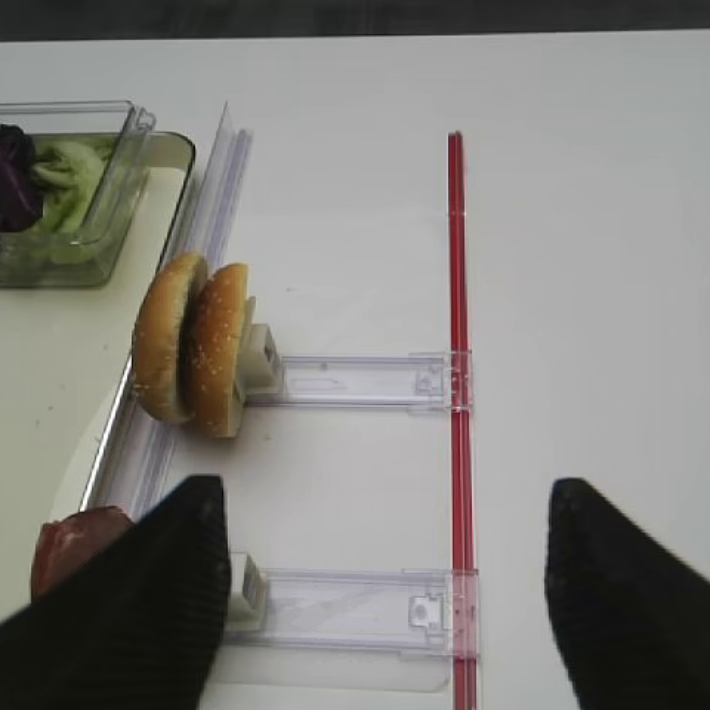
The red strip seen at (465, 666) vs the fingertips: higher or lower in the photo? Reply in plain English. In the photo, the red strip seen at (465, 666) appears lower than the fingertips.
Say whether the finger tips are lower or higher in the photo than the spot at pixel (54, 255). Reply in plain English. In the photo, the finger tips appear lower than the spot at pixel (54, 255).
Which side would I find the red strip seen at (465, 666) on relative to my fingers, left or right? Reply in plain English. Right, as far as I can tell.
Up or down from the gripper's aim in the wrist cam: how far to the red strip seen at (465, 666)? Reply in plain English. Nudge it 0.182 meters down.
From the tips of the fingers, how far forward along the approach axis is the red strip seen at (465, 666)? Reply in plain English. Close to 0.146 meters.
